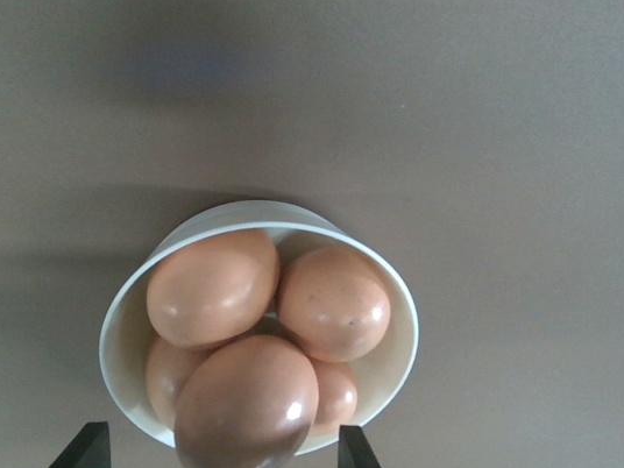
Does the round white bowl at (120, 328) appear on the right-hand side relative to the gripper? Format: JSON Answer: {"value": false}
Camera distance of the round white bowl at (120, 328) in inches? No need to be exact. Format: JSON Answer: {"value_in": 6}
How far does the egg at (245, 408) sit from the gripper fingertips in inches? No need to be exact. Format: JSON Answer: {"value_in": 1}
